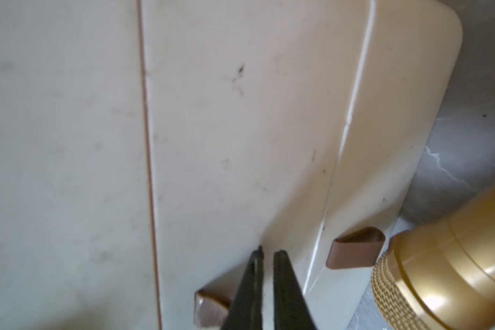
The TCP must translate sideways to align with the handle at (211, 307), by 0.020 meters to the left.
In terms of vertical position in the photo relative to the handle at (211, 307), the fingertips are further up.
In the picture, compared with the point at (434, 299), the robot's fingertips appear higher.
